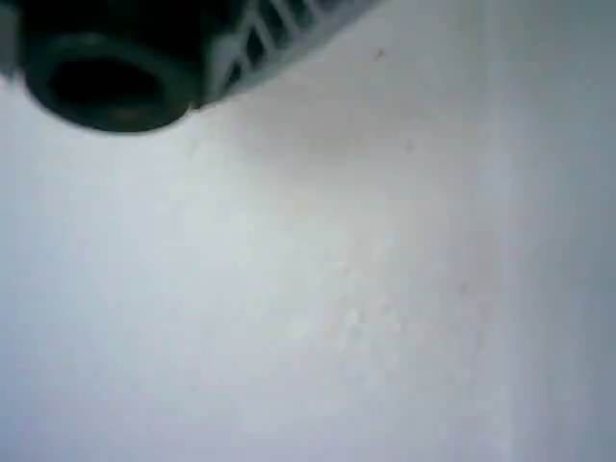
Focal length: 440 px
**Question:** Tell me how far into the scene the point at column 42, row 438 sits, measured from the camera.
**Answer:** Around 16.2cm.

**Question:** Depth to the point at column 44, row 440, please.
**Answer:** Around 16.2cm.

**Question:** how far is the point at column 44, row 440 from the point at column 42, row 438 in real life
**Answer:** Around 0.1cm.

